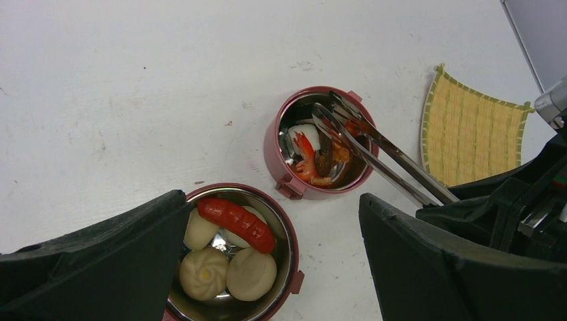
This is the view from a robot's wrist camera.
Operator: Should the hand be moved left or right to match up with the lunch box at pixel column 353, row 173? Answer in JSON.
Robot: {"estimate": "right"}
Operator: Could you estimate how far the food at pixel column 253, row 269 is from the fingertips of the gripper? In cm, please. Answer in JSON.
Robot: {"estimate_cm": 19}
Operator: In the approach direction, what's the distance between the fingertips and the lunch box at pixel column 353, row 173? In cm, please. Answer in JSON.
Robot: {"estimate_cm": 17}
